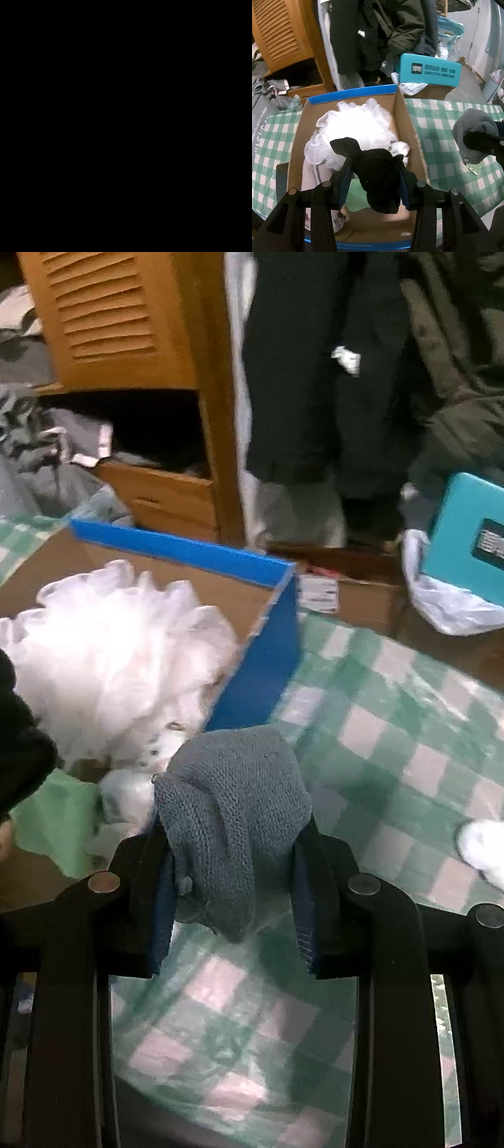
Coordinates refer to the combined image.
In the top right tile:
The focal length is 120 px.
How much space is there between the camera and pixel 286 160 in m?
0.280

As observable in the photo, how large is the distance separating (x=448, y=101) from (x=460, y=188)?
28.1cm

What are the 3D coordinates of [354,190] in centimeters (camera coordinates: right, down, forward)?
(-4.7, 13.1, 21.2)

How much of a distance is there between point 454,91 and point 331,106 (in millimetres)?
1158

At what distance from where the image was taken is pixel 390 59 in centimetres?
46.0

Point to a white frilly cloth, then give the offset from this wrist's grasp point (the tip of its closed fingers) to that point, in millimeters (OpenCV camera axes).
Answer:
[354,124], offset (-32, -43, 62)

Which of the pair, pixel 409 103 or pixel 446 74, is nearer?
pixel 409 103

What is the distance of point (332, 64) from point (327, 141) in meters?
0.541

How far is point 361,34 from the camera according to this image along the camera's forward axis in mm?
408

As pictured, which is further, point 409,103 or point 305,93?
point 305,93

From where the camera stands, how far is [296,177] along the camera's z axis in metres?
0.168

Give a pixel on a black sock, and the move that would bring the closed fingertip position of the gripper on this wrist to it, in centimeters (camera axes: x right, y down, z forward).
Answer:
(374, 170), offset (0.3, -0.3, -3.7)

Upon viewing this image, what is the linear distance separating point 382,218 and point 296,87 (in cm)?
96.2

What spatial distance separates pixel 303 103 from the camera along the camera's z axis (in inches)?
31.09

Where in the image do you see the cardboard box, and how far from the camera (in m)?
(410,126), 0.199 m

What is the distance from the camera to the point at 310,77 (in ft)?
2.538

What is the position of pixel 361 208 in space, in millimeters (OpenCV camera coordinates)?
(-34, 178, 210)

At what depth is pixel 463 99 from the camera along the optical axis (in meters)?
0.914

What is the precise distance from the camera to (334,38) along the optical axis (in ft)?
1.274

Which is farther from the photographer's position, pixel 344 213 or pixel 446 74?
pixel 446 74
